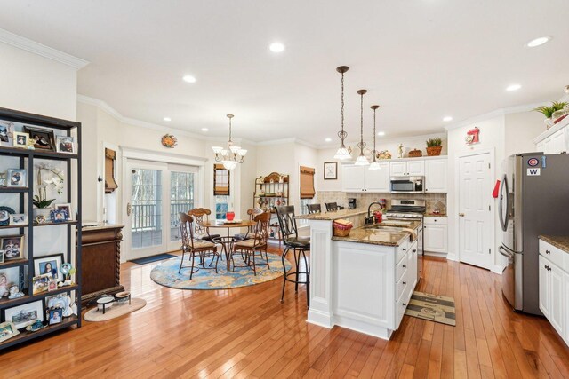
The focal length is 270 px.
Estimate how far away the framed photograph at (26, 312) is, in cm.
243.4
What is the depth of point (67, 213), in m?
2.572
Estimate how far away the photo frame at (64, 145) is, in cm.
258.9
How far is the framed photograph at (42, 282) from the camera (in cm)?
243.1
